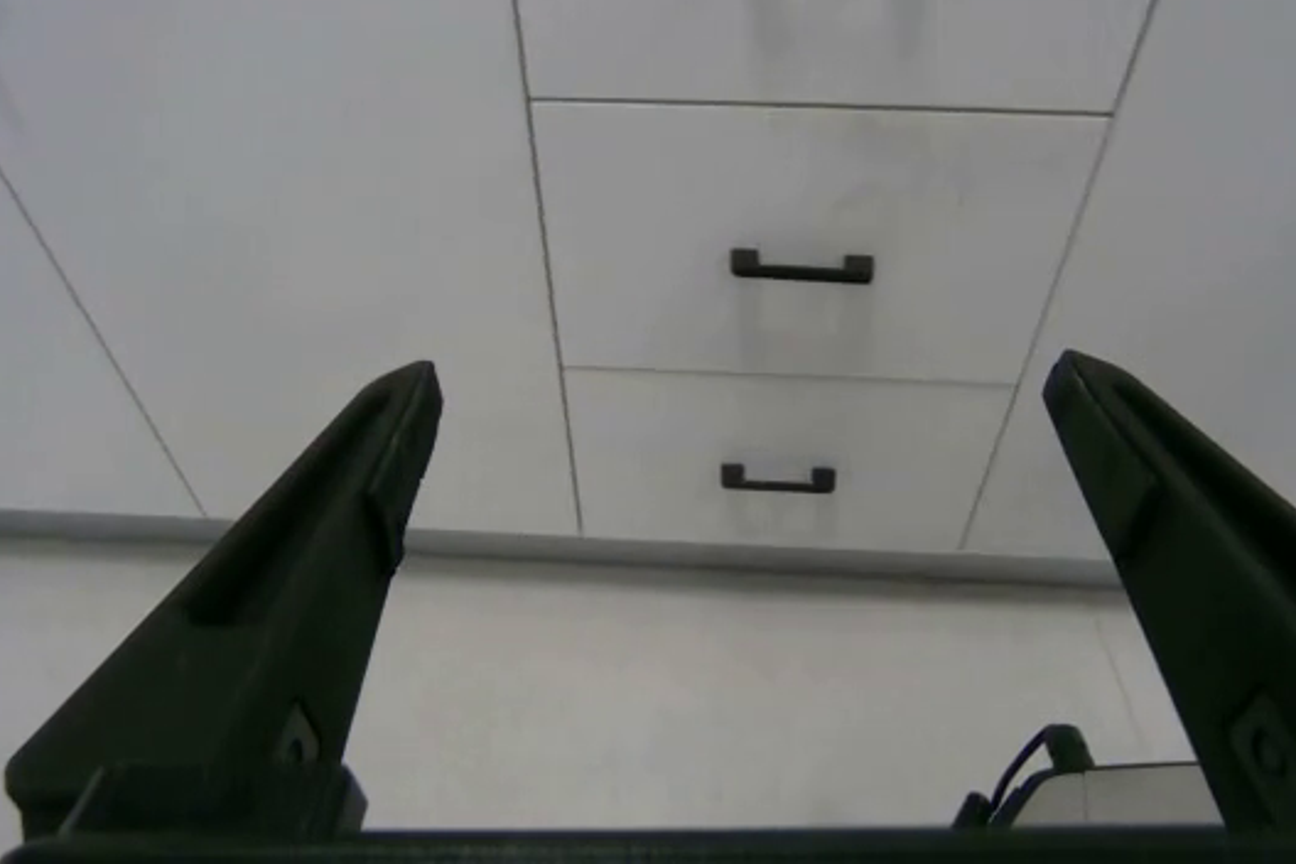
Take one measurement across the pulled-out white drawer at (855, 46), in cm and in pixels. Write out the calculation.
True span: about 37.0 cm
Edges: (526, 46), (1132, 46)
Span in pixels = 1132 - 526 = 606 px
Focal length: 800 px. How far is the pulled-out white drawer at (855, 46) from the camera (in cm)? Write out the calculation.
Depth = focal length * true span / span in pixels = 800 * 37.0 / 606 = 48.8 cm
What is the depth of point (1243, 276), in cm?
57.6
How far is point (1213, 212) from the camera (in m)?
0.55
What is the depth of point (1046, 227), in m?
0.56
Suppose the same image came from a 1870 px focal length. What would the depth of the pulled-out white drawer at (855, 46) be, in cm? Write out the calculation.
Depth = focal length * true span / span in pixels = 1870 * 37.0 / 606 = 114.2 cm
